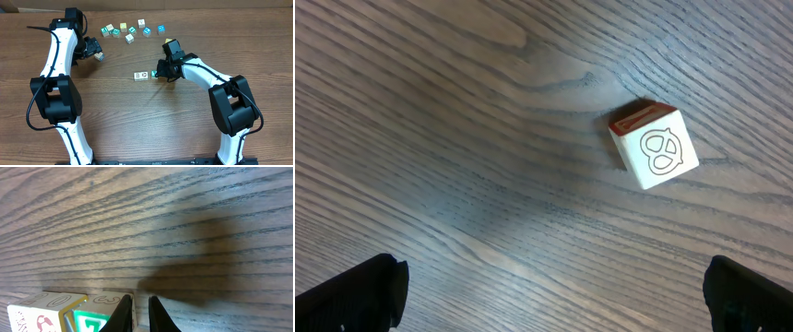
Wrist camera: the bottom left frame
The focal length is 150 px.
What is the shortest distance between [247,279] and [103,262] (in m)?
0.098

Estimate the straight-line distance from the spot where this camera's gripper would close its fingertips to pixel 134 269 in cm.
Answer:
2.5

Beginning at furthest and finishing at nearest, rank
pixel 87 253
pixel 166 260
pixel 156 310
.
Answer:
pixel 87 253 → pixel 166 260 → pixel 156 310

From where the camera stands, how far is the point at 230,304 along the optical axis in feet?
0.291

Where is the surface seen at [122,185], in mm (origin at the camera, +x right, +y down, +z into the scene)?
(-15, -43, 102)

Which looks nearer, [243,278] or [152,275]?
[243,278]

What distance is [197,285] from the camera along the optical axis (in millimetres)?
94

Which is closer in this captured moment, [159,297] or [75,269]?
[159,297]

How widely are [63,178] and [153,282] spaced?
10.9cm

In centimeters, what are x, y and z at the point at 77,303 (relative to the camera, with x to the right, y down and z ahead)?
(-5.4, 4.4, 11.9)

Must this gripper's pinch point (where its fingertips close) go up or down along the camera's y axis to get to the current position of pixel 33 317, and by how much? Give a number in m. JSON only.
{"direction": "down", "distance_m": 0.018}

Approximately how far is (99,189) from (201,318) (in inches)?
4.49

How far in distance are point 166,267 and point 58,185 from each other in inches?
4.38

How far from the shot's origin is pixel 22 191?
5.49 inches

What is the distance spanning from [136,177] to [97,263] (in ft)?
0.231

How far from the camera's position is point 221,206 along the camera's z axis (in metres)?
0.083

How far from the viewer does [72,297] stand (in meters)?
0.124

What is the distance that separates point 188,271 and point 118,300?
5.2 centimetres

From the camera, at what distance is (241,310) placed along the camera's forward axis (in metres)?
0.087

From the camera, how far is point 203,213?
8.7cm

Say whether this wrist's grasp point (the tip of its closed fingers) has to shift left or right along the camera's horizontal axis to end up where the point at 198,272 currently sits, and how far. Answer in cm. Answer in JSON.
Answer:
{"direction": "right", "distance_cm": 3.4}

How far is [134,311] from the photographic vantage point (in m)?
0.072

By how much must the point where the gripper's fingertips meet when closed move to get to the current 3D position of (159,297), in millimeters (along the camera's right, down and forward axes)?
(10, 0, 10)

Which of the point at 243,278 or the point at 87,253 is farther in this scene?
the point at 87,253

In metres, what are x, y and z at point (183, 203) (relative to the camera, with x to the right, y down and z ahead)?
(0.023, -0.027, 0.090)

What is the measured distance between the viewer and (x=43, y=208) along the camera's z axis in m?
0.133

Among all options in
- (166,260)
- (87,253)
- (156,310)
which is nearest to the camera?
(156,310)
